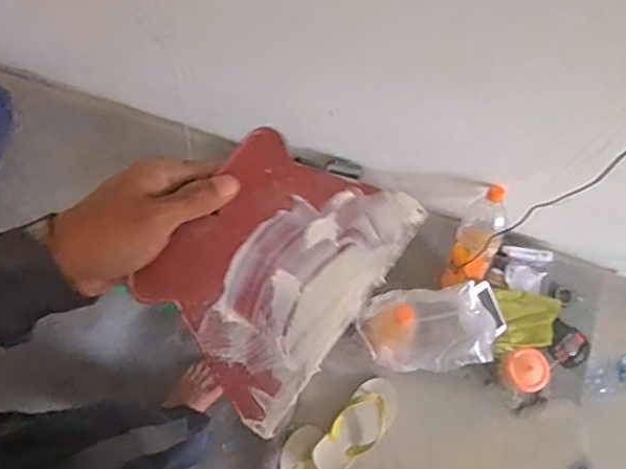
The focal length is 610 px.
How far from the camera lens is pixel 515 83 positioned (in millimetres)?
903

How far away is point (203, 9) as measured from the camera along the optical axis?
949 mm

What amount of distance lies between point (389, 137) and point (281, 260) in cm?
78.3

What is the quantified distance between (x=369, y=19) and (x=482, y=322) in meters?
0.503

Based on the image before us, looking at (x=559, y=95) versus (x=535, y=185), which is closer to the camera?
(x=559, y=95)

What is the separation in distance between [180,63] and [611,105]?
0.705 meters

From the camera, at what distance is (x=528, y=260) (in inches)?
49.84

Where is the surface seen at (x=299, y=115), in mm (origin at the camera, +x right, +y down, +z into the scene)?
(-24, -217, 1114)

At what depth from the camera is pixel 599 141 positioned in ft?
2.943

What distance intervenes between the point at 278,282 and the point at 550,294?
1052 millimetres

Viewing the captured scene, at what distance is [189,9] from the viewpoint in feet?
3.152

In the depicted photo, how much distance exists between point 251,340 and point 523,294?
1.002m

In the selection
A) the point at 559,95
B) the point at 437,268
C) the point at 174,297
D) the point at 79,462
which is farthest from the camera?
the point at 437,268

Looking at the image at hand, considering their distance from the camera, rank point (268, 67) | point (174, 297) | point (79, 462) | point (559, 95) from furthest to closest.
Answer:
point (268, 67), point (559, 95), point (79, 462), point (174, 297)

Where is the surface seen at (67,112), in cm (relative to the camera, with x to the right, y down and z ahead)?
(-53.0, -26.3, 131.6)

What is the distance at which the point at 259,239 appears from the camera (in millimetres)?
373

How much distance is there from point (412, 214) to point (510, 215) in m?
0.777

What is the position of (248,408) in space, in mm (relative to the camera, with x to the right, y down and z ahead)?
(-36, 98, 343)

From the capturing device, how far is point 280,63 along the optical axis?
1012mm

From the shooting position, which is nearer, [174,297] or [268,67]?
[174,297]

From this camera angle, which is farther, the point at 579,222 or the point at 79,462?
the point at 579,222

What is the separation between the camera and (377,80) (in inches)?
39.42

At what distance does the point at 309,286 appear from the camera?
14.43 inches
